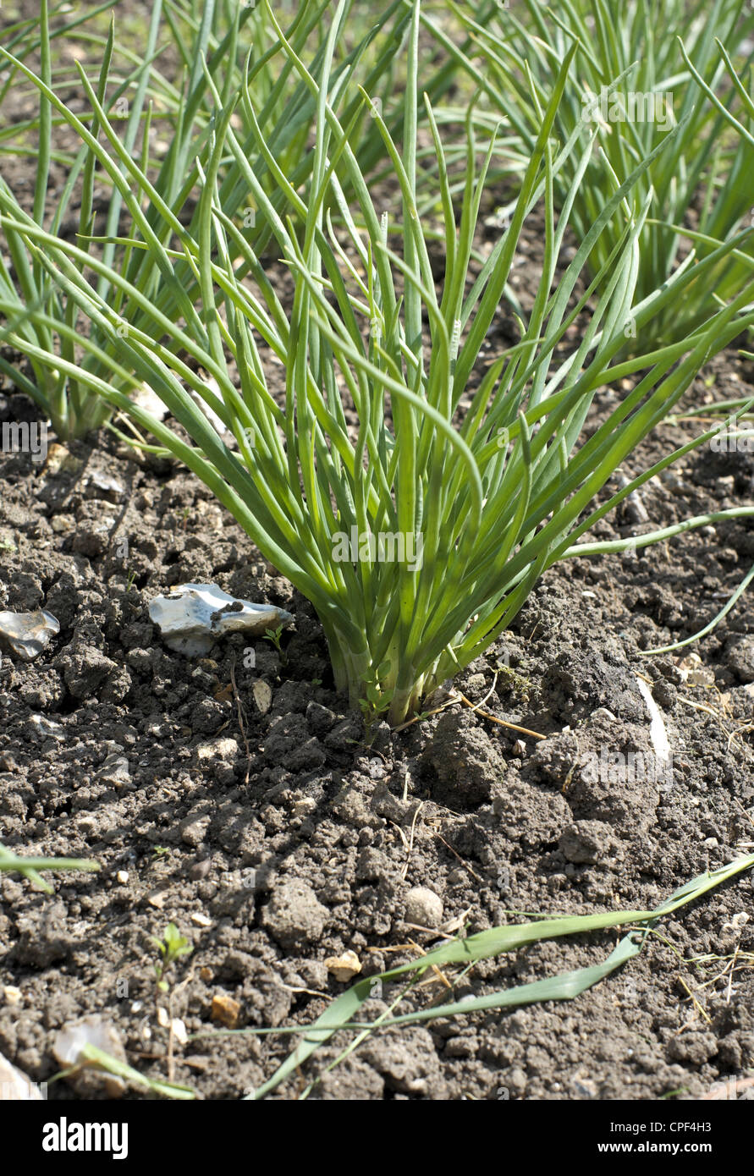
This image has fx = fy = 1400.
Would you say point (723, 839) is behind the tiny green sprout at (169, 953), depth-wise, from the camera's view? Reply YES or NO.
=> YES.
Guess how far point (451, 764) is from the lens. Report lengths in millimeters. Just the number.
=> 640
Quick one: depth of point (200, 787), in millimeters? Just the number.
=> 630
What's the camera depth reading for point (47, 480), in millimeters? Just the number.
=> 781
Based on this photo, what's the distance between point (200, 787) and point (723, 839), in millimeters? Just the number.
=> 242
